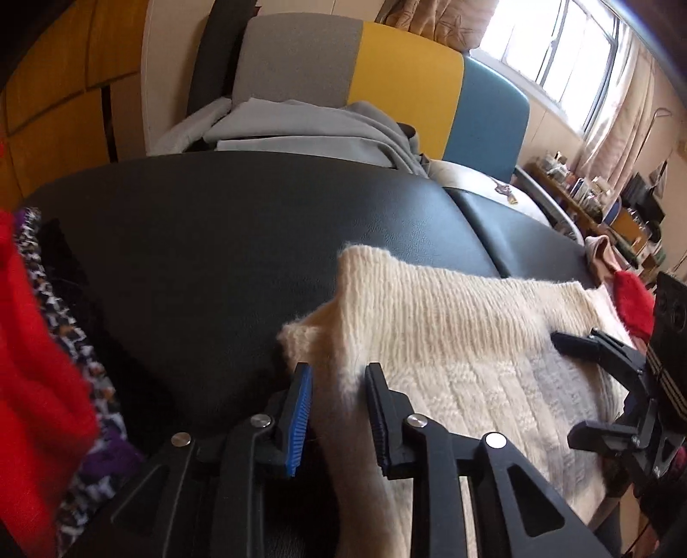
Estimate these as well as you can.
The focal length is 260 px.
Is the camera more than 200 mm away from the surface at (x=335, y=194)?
Yep
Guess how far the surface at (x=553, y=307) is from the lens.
176 mm, roughly.
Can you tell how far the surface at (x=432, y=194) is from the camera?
It's 345 mm away.
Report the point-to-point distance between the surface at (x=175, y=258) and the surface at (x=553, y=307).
That's roughly 328 mm.
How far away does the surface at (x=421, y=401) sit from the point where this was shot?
The depth is 122 mm.
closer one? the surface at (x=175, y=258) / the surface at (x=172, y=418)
It looks like the surface at (x=172, y=418) is nearer.
